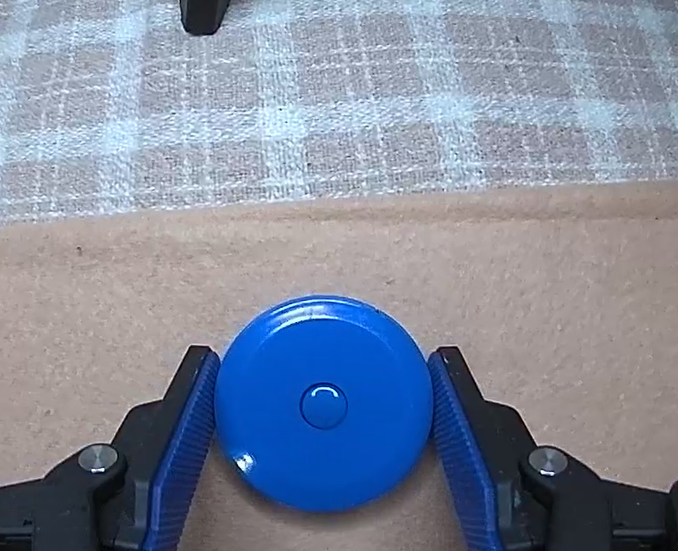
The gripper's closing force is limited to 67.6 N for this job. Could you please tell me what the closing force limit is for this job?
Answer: The closing force is limited to 67.6 N.
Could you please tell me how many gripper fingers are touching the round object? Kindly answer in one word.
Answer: Two
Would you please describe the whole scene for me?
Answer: A glossy blue disc with a small round button in its centre sits between black gripper fingers with ridged blue pads. Beneath it is a plain tan surface, and a plaid cloth in pale and brownish tones lies beyond that. Part of a small black object shows at the top edge.
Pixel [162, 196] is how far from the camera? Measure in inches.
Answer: 5.4 in
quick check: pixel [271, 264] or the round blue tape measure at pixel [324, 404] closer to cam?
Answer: The round blue tape measure at pixel [324, 404]
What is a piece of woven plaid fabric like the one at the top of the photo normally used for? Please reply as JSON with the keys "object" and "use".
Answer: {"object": "plaid fabric", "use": "covering or decorating furniture and other surfaces"}
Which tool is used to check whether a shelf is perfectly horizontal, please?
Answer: A spirit level
